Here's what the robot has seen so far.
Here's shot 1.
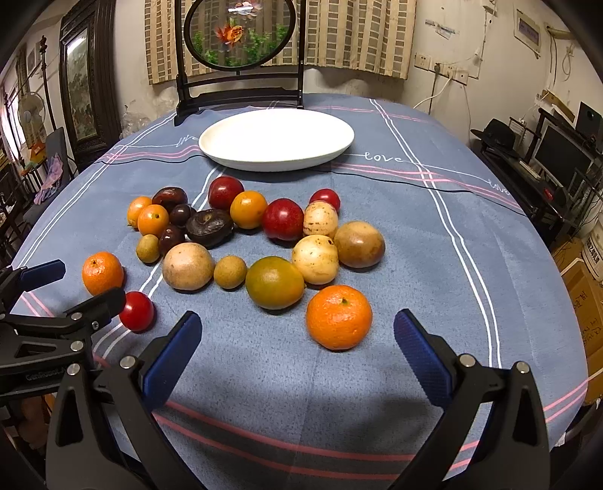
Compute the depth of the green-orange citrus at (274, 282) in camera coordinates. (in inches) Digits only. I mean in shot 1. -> 6.0
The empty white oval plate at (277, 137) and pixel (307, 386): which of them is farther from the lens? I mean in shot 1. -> empty white oval plate at (277, 137)
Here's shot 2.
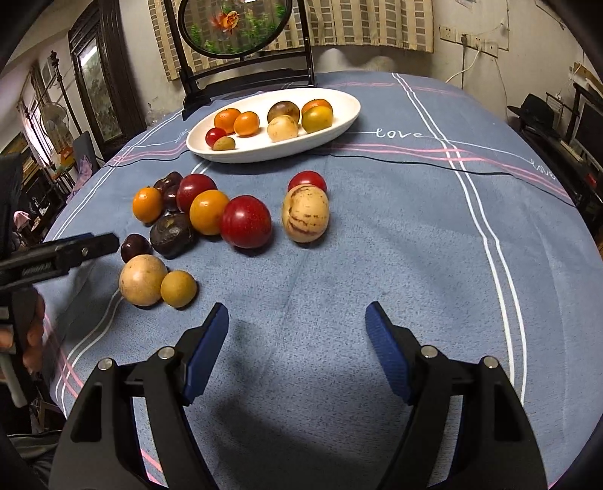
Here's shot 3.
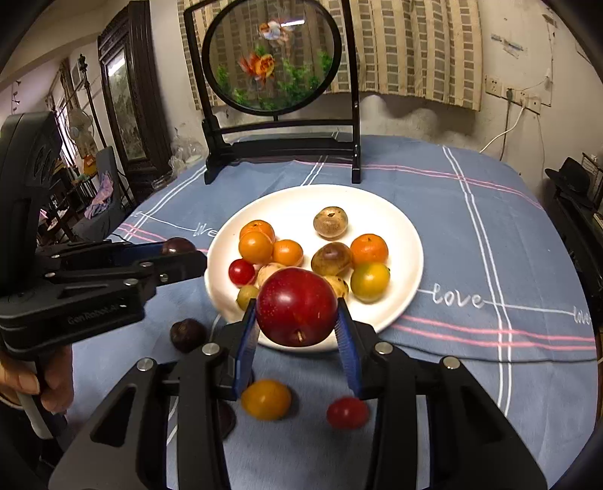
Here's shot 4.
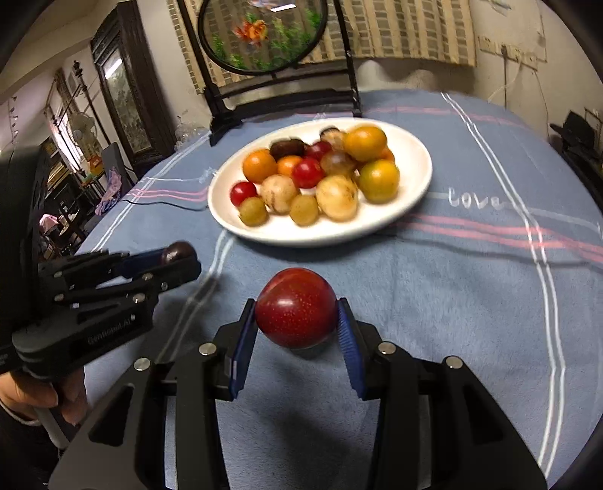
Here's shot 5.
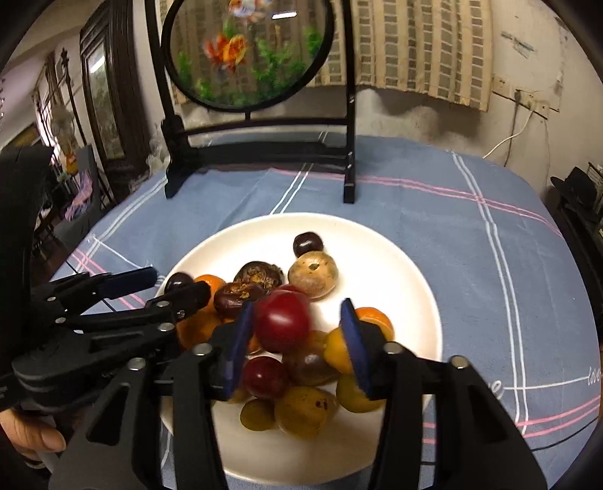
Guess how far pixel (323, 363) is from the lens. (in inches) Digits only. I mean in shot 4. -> 5.2
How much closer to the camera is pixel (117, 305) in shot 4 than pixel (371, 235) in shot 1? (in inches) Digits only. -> 4.1
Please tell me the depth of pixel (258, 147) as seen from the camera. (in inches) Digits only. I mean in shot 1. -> 14.0
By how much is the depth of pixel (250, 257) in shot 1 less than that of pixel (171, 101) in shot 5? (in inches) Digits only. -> 5.2
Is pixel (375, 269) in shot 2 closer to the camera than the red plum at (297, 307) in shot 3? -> No
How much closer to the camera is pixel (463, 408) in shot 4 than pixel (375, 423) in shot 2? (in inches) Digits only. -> 1.7
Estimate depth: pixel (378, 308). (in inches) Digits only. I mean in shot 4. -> 5.8
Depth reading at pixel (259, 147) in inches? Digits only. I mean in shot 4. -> 12.7
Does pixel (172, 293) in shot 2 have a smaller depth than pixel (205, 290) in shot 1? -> Yes
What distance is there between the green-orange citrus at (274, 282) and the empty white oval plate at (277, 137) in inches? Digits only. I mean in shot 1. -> 12.6
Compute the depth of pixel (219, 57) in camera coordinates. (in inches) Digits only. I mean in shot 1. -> 17.4
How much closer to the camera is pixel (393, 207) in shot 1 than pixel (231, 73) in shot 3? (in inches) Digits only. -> 4.9
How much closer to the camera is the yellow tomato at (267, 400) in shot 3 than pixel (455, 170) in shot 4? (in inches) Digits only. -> 2.9
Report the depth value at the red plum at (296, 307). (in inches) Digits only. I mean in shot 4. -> 3.9
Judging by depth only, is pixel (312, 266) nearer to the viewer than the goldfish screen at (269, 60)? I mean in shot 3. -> Yes
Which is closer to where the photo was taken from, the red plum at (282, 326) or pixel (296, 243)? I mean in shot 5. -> red plum at (282, 326)
